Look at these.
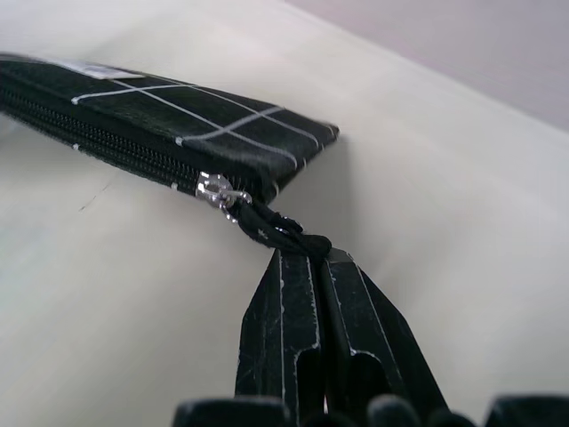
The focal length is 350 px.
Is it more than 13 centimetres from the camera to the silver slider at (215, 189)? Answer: No
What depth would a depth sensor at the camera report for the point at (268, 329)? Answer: About 6.2 centimetres
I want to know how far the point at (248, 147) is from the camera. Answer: About 11.3 centimetres
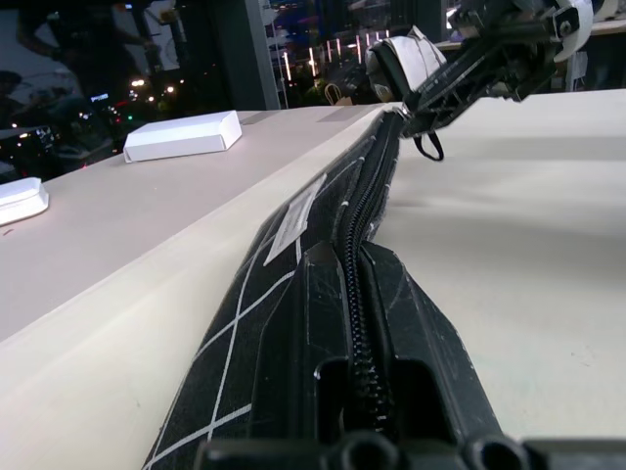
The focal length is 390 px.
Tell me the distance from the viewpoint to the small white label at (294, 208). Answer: About 16.0 centimetres
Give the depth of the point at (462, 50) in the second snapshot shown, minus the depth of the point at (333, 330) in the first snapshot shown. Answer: 15.2 centimetres
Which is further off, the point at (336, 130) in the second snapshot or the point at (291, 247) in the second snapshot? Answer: The point at (336, 130) in the second snapshot
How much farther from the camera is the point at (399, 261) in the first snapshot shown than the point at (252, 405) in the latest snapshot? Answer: 11.2 centimetres
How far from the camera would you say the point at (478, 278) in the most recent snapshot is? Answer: About 21.3 centimetres
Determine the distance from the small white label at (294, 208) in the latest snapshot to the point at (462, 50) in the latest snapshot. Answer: About 14.1 centimetres
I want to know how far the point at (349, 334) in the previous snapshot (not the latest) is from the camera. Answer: About 6.1 centimetres
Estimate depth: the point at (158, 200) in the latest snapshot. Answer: About 42.5 centimetres
